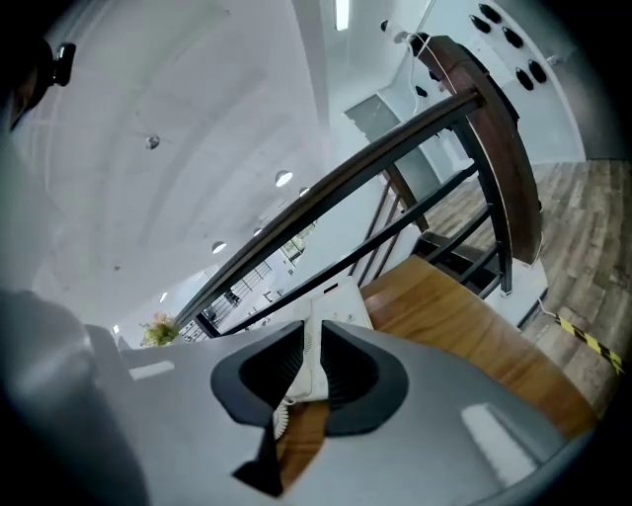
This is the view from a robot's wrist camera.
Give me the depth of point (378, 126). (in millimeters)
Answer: 3019 mm
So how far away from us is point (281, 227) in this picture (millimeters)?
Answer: 573 mm
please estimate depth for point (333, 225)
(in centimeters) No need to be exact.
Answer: 223 cm
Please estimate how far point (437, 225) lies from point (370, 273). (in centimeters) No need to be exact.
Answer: 168 cm
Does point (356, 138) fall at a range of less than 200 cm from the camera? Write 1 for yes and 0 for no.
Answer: 0
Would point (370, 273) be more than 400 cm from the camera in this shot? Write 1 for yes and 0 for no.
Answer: 0
